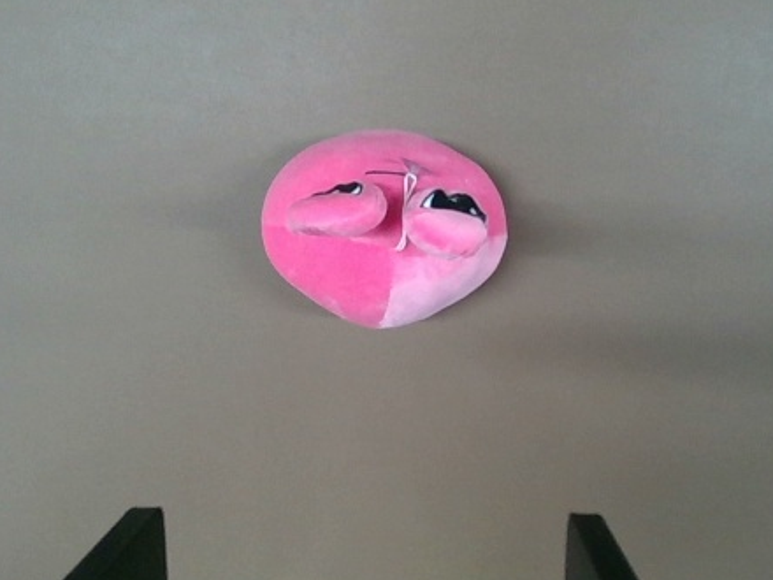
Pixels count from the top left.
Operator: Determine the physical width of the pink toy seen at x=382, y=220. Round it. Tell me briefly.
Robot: Around 18 centimetres across.
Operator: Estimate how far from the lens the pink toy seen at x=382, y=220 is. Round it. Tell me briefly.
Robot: Maybe 42 centimetres.
